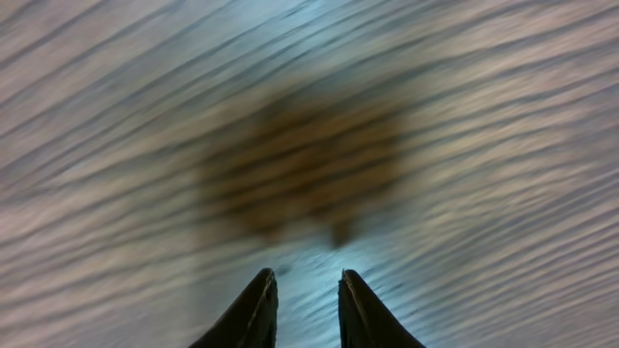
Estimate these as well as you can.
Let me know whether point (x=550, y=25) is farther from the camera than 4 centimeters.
yes
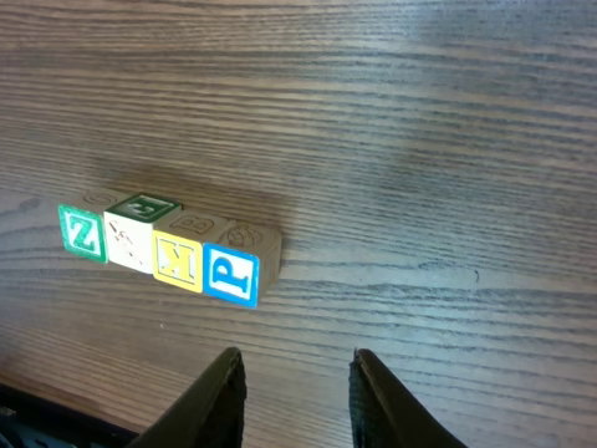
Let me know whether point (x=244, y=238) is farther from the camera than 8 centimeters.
yes
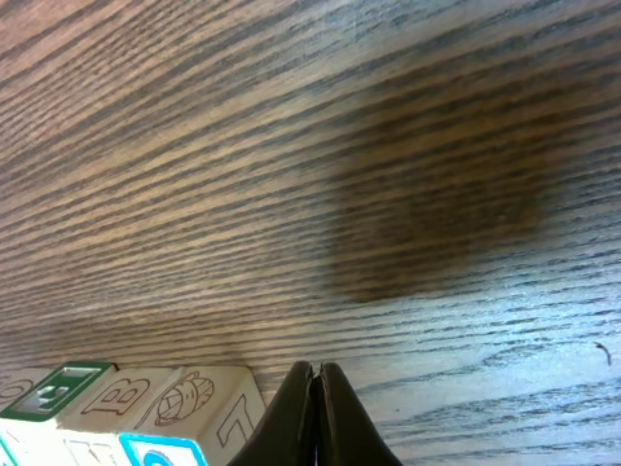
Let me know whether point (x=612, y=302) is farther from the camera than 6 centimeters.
yes
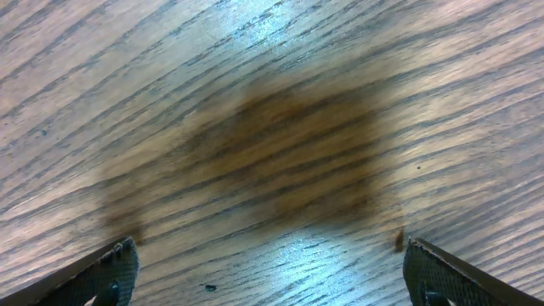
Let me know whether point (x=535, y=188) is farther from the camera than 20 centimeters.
no
